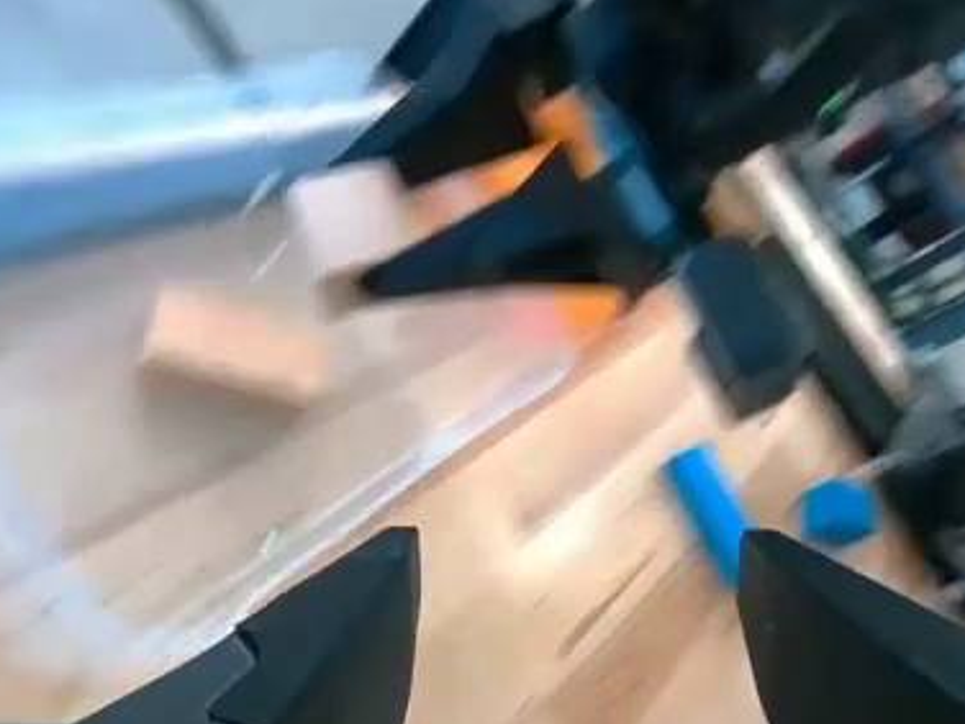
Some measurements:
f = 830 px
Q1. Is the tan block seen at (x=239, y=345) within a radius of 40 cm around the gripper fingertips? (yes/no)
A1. yes

